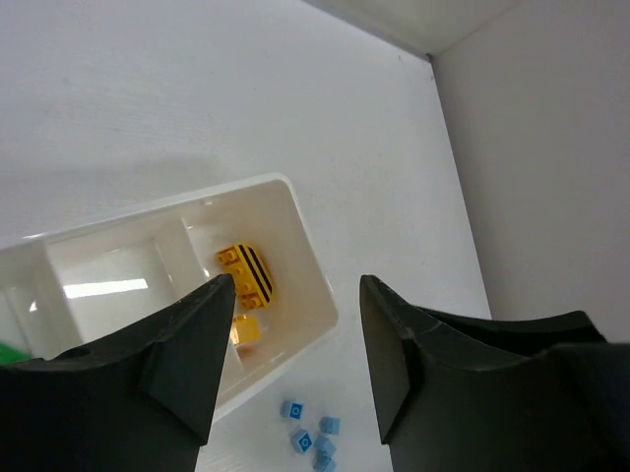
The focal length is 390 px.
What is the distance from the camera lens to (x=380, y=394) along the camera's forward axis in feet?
0.365

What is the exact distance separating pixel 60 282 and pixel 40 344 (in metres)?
0.071

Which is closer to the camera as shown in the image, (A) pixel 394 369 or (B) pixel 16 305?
(A) pixel 394 369

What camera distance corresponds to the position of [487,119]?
0.716m

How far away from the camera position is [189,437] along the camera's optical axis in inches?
3.78

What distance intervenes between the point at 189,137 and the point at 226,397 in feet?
0.811

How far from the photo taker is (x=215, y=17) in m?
0.427

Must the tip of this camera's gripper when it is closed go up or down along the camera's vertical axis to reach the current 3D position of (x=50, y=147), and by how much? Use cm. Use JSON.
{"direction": "up", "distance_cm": 8.9}

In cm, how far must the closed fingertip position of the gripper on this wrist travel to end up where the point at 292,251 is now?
18.6

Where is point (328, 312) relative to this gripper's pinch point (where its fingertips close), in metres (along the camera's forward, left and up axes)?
(0.179, -0.015, -0.044)

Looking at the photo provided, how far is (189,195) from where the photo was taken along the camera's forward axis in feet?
0.855

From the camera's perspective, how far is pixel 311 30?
20.94 inches

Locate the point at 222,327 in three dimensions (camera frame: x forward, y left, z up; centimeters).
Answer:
(13.0, 3.2, -2.9)

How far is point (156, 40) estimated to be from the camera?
0.373 m

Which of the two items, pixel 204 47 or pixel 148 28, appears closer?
pixel 148 28

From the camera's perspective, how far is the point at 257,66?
45.2cm

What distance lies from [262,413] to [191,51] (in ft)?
1.213

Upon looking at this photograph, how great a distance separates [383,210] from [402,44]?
35.3cm

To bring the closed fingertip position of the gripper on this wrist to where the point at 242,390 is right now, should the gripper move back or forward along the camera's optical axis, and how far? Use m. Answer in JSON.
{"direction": "forward", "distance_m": 0.104}

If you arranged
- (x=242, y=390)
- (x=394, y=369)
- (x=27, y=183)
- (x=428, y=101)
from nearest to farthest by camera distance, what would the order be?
1. (x=394, y=369)
2. (x=242, y=390)
3. (x=27, y=183)
4. (x=428, y=101)

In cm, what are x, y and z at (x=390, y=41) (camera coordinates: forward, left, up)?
(67.0, -12.8, 35.1)

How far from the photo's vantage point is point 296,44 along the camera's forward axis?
0.507 meters

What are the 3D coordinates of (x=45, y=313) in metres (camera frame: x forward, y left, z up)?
(0.267, 0.190, -0.050)

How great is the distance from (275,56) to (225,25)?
68 mm

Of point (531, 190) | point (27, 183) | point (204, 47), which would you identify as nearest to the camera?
point (27, 183)

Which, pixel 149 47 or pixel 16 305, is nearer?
pixel 16 305

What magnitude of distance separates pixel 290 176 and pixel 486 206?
1.469 ft
